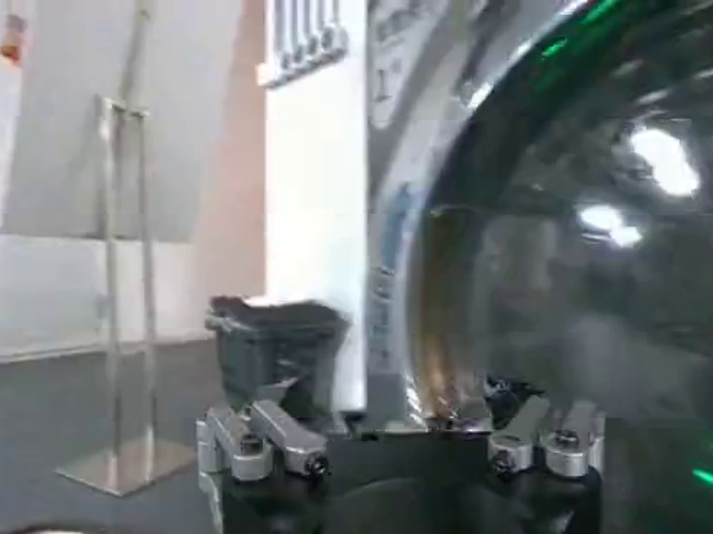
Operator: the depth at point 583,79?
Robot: It's roughly 35.8 centimeters from the lens.
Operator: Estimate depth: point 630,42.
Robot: Roughly 32.9 centimeters from the viewpoint.
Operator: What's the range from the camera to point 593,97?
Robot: 36.1 centimeters from the camera.
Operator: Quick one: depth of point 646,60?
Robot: It's about 32.9 centimeters away.
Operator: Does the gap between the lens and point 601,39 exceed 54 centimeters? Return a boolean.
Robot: False
